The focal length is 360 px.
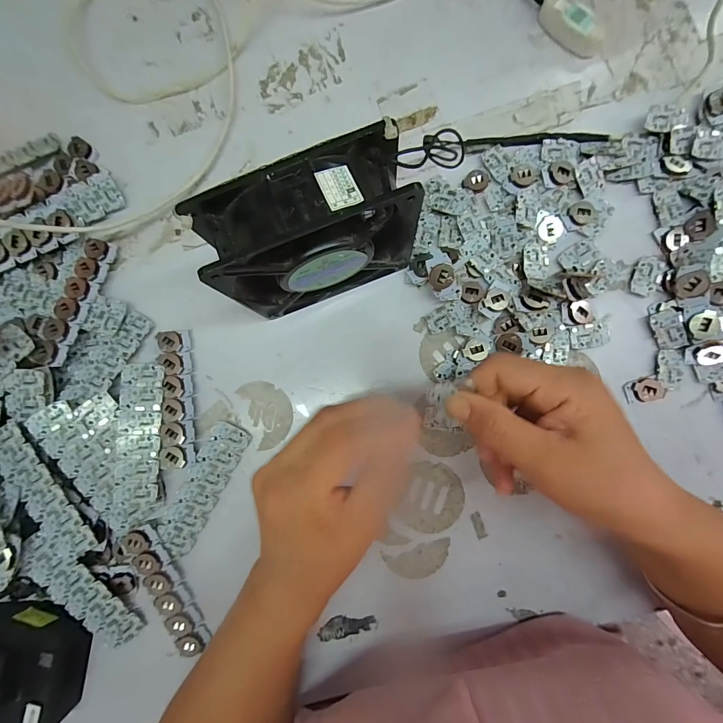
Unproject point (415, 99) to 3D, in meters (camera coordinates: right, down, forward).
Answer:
(0.045, -0.218, 0.295)

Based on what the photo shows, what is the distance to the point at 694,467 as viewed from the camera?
0.264 metres

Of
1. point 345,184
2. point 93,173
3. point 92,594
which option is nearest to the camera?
point 345,184

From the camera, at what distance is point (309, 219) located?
170 mm

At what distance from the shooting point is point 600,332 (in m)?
0.270

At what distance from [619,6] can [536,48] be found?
0.073 m

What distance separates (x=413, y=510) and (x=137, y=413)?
0.225m

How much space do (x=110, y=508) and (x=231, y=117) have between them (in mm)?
331

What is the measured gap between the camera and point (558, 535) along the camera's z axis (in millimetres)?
269

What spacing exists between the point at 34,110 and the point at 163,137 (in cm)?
11.6

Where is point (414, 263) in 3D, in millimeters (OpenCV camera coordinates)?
(40, -75, 274)

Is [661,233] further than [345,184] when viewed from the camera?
Yes

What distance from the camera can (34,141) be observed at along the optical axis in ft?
0.999

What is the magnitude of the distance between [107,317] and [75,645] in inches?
9.90

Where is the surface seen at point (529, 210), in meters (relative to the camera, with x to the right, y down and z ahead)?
(0.129, -0.115, 0.271)

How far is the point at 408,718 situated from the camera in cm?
19.4

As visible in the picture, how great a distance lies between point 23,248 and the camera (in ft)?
0.931

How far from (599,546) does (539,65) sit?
38.0 centimetres

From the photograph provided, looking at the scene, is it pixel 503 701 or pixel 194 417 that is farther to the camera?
pixel 194 417

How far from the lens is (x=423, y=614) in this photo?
0.272m

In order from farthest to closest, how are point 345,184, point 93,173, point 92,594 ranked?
point 93,173 → point 92,594 → point 345,184

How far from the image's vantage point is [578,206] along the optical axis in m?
0.270

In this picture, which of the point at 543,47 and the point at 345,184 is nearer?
the point at 345,184
